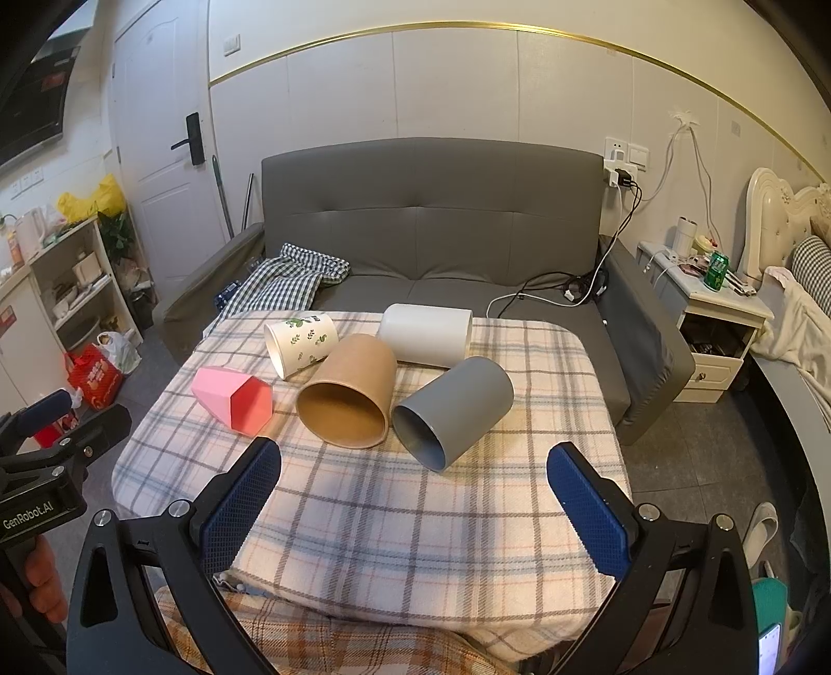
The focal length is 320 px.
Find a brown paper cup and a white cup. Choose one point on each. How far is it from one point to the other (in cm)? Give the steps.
Brown paper cup: at (344, 404), depth ≈ 33.6 cm
White cup: at (298, 343), depth ≈ 35.5 cm
Offset in the image plane ≈ 8.8 cm
Depth offset = 35.5 − 33.6 = 1.9 cm
Straight-line distance = √(offset in the image plane² + depth offset²) = √(8.8² + 1.9²) = 9.0 cm
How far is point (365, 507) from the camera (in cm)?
25.1
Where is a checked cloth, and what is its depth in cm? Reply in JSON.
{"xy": [474, 549], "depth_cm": 21.6}
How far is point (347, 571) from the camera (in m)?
0.202
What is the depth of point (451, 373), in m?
0.291
